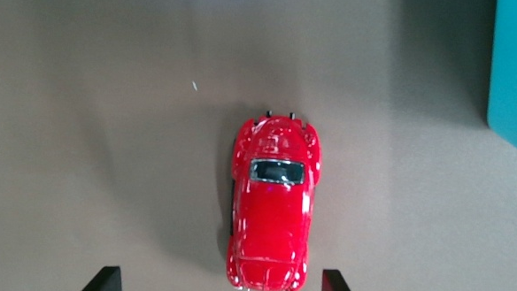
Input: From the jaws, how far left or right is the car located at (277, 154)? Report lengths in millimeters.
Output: Right: 25 millimeters
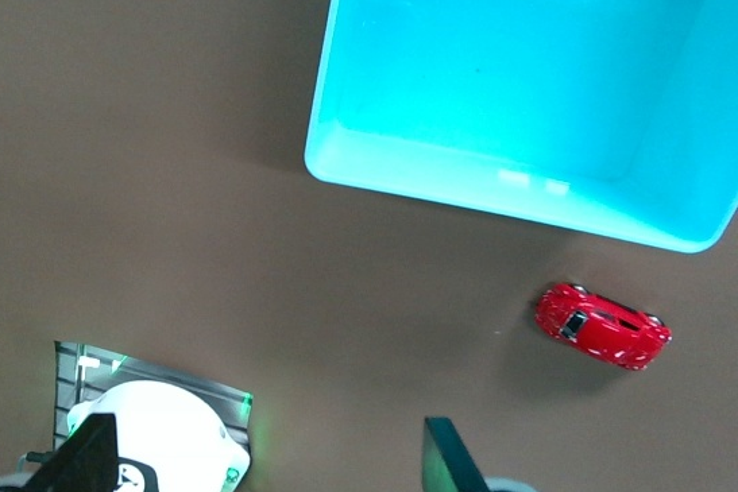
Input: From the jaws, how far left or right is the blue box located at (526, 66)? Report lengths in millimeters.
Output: Right: 164 millimeters
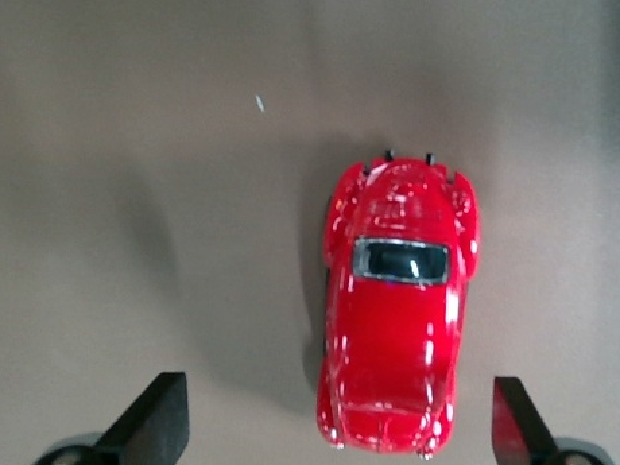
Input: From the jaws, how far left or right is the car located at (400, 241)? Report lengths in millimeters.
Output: Right: 16 millimeters
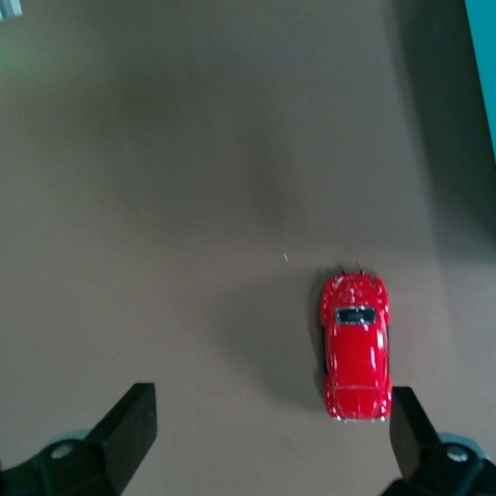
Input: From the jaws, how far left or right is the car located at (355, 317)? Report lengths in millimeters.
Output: Right: 44 millimeters
